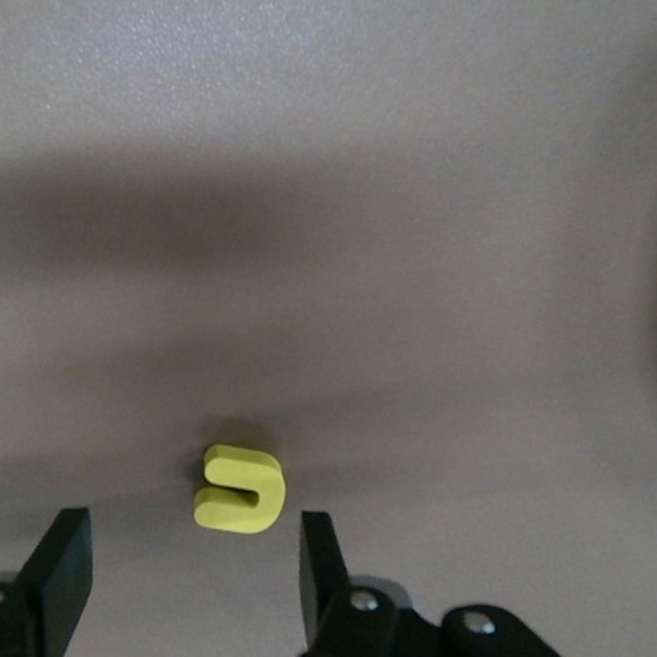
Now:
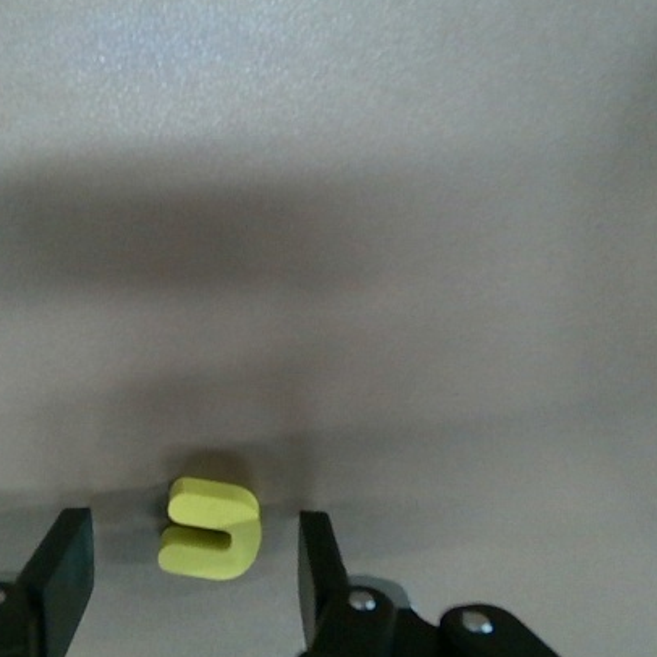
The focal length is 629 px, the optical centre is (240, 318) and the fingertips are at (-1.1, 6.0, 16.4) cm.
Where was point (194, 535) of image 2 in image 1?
[226, 494]
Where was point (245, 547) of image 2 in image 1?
[271, 504]
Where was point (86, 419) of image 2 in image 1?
[123, 390]
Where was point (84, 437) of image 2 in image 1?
[129, 408]
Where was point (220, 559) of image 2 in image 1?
[250, 514]
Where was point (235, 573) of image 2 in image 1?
[262, 527]
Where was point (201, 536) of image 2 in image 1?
[233, 495]
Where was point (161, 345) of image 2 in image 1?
[183, 320]
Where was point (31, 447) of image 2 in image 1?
[76, 415]
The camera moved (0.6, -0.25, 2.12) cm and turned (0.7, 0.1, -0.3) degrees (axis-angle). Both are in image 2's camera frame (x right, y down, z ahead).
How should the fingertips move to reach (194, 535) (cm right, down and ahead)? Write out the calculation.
Match in image 1: (226, 494)
Lens distortion: small
Corrected for the turn = (226, 494) rotated by (-0.7, -0.1, 0.3) degrees = (224, 502)
Parallax in y = 502 − 535 = -33 px
Pixels from centre = 502 − 318 = 184 px
Depth = (focal length × move down − pixels from centre × move ahead) / parallax = (629 × (-0.25) − 184 × 2.12) / (-33) = (-157.25 − 390.08) / (-33) = -547.33 / (-33) = 16.6 cm
Right of the camera = (x − centre x) × depth / focal length = (194 − 240) × 16.6 / 629 = -1.2 cm
Down from the camera = (y − centre y) × depth / focal length = (535 − 318) × 16.6 / 629 = 5.7 cm
Offset = (right, down, depth) − fingertips = (-1.2, 5.7, 16.6) − (-1.1, 6.0, 16.4) = (-0.1, -0.3, 0.2) cm
Would the fingertips close on that exact spot? yes
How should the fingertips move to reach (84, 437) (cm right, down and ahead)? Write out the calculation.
Match in image 1: (129, 408)
Lens distortion: small
Corrected for the turn = (129, 408) rotated by (-0.7, -0.1, 0.3) degrees = (127, 415)
Parallax in x = 127 − 84 = 43 px
Pixels from centre = 127 − 240 = -113 px
Depth = (focal length × move right − pixels from centre × move ahead) / parallax = (629 × 0.6 − (-113) × 2.12) / 43 = (377.4 − (-239.56)) / 43 = 616.96 / 43 = 14.3 cm
Right of the camera = (x − centre x) × depth / focal length = (84 − 240) × 14.3 / 629 = -3.5 cm
Down from the camera = (y − centre y) × depth / focal length = (437 − 318) × 14.3 / 629 = 2.7 cm
Offset = (right, down, depth) − fingertips = (-3.5, 2.7, 14.3) − (-1.1, 6.0, 16.4) = (-2.4, -3.3, -2.1) cm
Would the fingertips close on that exact spot? no
